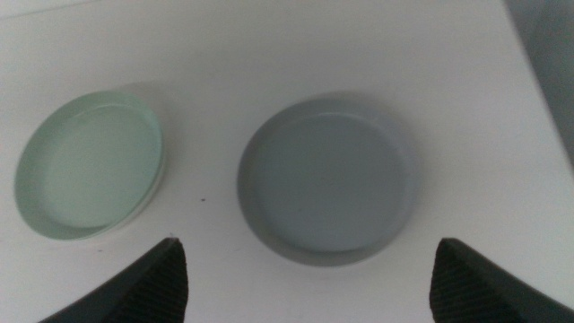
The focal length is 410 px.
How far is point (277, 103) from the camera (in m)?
0.49
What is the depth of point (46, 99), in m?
0.55
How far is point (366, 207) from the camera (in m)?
0.41
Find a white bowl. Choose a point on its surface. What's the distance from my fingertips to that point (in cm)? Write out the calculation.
Where the fingertips would meet: at (309, 268), depth ≈ 11.9 cm
White bowl: at (150, 188), depth ≈ 44.7 cm
Ahead = object depth − fingertip depth = 44.7 − 11.9 = 32.8 cm
Right of the fingertips ≈ -15.7 cm
Down from the fingertips ≈ -0.1 cm
Straight-line distance = √(ahead² + right² + down²) = √(32.8² + (-15.7)² + (-0.1)²) = 36.4 cm
